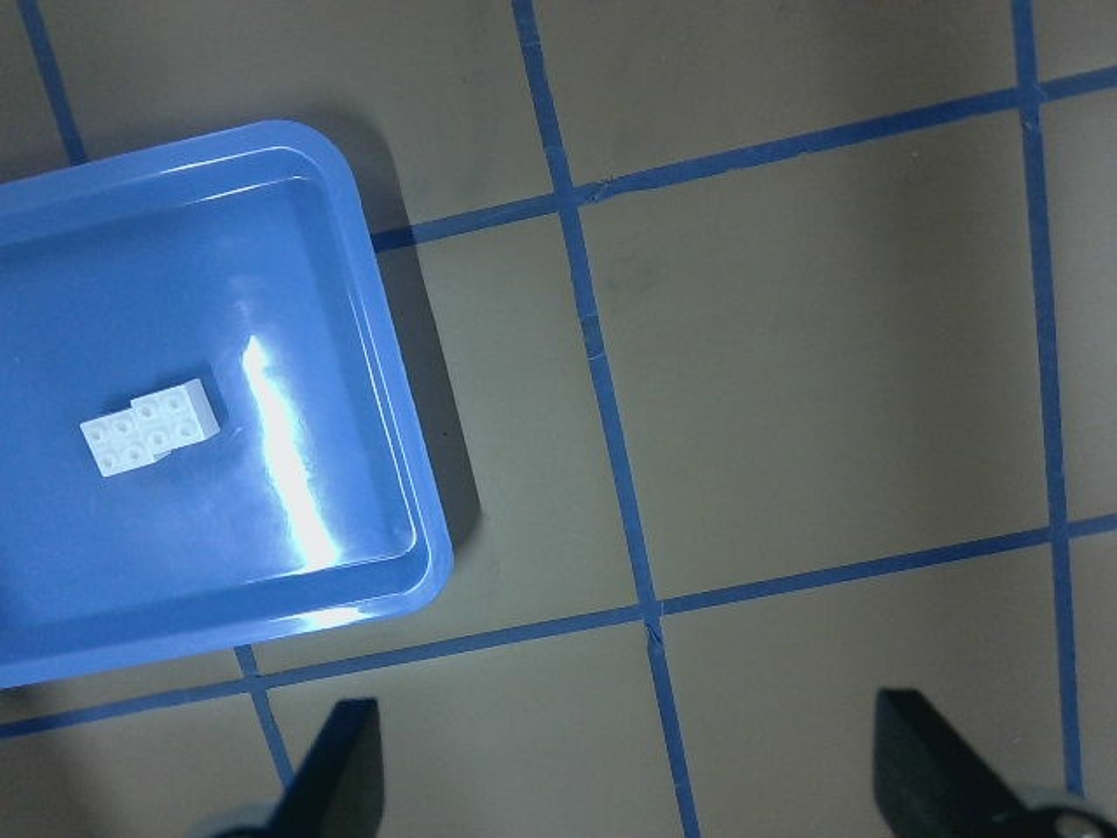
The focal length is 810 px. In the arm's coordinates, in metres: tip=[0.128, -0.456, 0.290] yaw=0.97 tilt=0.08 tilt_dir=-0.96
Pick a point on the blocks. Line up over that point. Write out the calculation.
Blocks: at (154, 426)
Spot straight below the gripper: (599, 423)
Gap right in the image ≈ -0.241 m
Gap up in the image ≈ 0.006 m
Image right, in the arm's axes = (cos(yaw), sin(yaw)) = (cos(0.97), sin(0.97)) = (0.565, 0.825)
Image up, in the arm's axes = (-sin(yaw), cos(yaw)) = (-0.825, 0.565)
Move = gap right * image right + gap up * image up = -0.241 * (0.565, 0.825) + 0.006 * (-0.825, 0.565) = (-0.141, -0.195) m
Target = tip + move = (0.128, -0.456) + (-0.141, -0.195) = (-0.013, -0.651) m
Length of the move = sqrt((-0.141)^2 + (-0.195)^2) = 0.241 m
Already lined up (within 0.02 m)? 0.241 >= 0.02, so no
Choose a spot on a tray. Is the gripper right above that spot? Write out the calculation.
Tray: at (414, 489)
Spot straight below the gripper: (599, 423)
Gap right in the image ≈ -0.100 m
Gap up in the image ≈ -0.030 m
Image right, in the arm's axes = (cos(yaw), sin(yaw)) = (cos(0.97), sin(0.97)) = (0.565, 0.825)
Image up, in the arm's axes = (-sin(yaw), cos(yaw)) = (-0.825, 0.565)
Move = gap right * image right + gap up * image up = -0.100 * (0.565, 0.825) + (-0.030) * (-0.825, 0.565) = (-0.032, -0.099) m
Target = tip + move = (0.128, -0.456) + (-0.032, -0.099) = (0.096, -0.555) m
Length of the move = sqrt((-0.032)^2 + (-0.099)^2) = 0.104 m
Lined up (within 0.02 m)? 0.104 >= 0.02, so no
